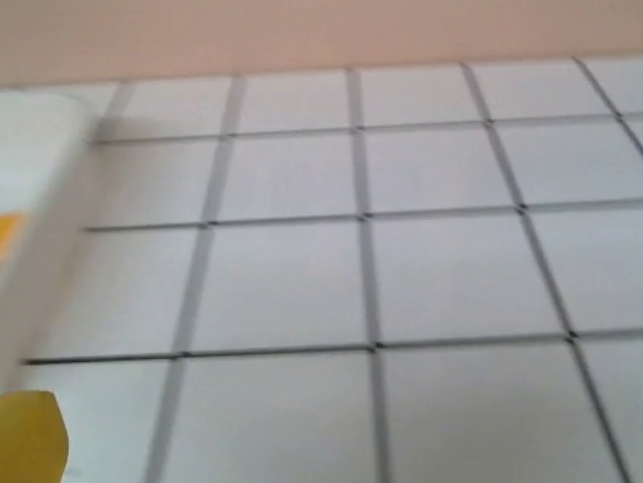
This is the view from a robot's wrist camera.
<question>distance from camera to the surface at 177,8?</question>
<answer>Approximately 19.3 in.</answer>
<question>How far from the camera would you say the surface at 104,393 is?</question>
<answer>Approximately 11.8 in.</answer>
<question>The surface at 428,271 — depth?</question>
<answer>Approximately 13.5 in.</answer>
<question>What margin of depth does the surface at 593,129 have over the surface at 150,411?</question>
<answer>Approximately 5.7 in.</answer>
